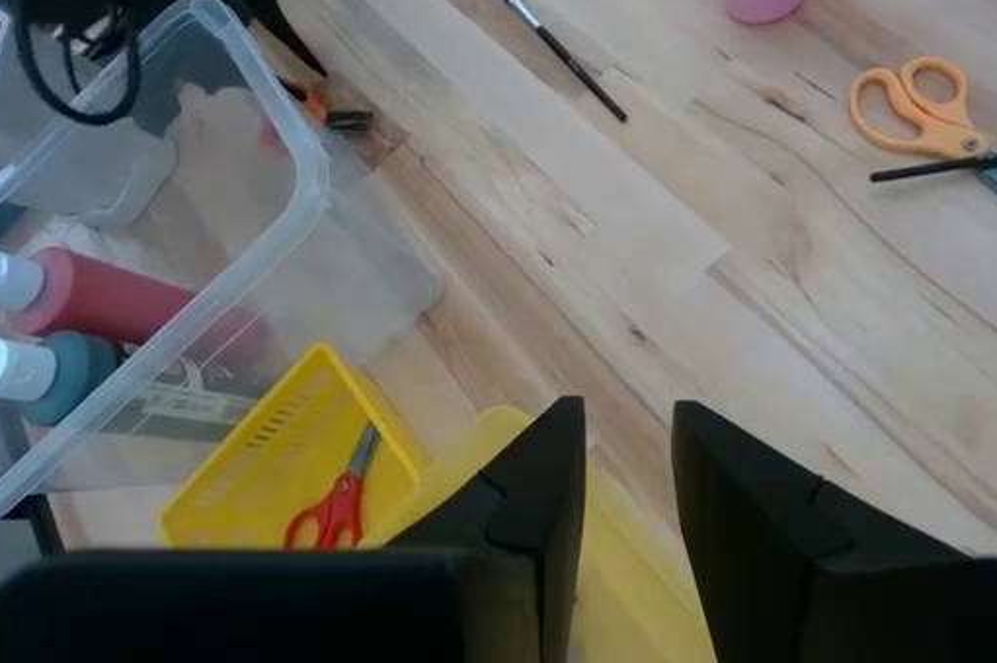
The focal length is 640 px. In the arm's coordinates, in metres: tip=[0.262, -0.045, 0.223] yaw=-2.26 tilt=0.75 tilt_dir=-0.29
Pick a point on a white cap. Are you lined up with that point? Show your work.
White cap: pixel (12, 369)
Going straight down, the gripper lands at: (751, 489)
Offset right in the picture ≈ -0.320 m
Offset up in the picture ≈ 0.051 m
Picture right, in the arm's axes = (cos(yaw), sin(yaw)) = (cos(-2.26), sin(-2.26)) = (-0.636, -0.772)
Picture up, in the arm's axes = (-sin(yaw), cos(yaw)) = (0.772, -0.636)
Move = offset right * picture right + offset up * picture up = -0.320 * (-0.636, -0.772) + 0.051 * (0.772, -0.636) = (0.243, 0.215) m
New position = tip + move = (0.262, -0.045) + (0.243, 0.215) = (0.505, 0.170) m
Length of the move = sqrt(0.243^2 + 0.215^2) = 0.324 m
Lined up (within 0.02 m)? 0.324 >= 0.02, so no
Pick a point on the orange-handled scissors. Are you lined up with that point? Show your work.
Orange-handled scissors: pixel (949, 137)
Going straight down, the gripper lands at: (751, 489)
Offset right in the picture ≈ 0.117 m
Offset up in the picture ≈ 0.176 m
Picture right, in the arm's axes = (cos(yaw), sin(yaw)) = (cos(-2.26), sin(-2.26)) = (-0.636, -0.772)
Picture up, in the arm's axes = (-sin(yaw), cos(yaw)) = (0.772, -0.636)
Move = offset right * picture right + offset up * picture up = 0.117 * (-0.636, -0.772) + 0.176 * (0.772, -0.636) = (0.061, -0.202) m
New position = tip + move = (0.262, -0.045) + (0.061, -0.202) = (0.323, -0.247) m
Length of the move = sqrt(0.061^2 + (-0.202)^2) = 0.211 m
Lined up (within 0.02 m)? 0.211 >= 0.02, so no
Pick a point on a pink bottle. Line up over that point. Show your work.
Pink bottle: pixel (761, 0)
Going straight down, the gripper lands at: (751, 489)
Offset right in the picture ≈ 0.032 m
Offset up in the picture ≈ 0.277 m
Picture right, in the arm's axes = (cos(yaw), sin(yaw)) = (cos(-2.26), sin(-2.26)) = (-0.636, -0.772)
Picture up, in the arm's axes = (-sin(yaw), cos(yaw)) = (0.772, -0.636)
Move = offset right * picture right + offset up * picture up = 0.032 * (-0.636, -0.772) + 0.277 * (0.772, -0.636) = (0.193, -0.201) m
New position = tip + move = (0.262, -0.045) + (0.193, -0.201) = (0.455, -0.246) m
Length of the move = sqrt(0.193^2 + (-0.201)^2) = 0.279 m
Lined up to begin with (within 0.02 m)? 0.279 >= 0.02, so no
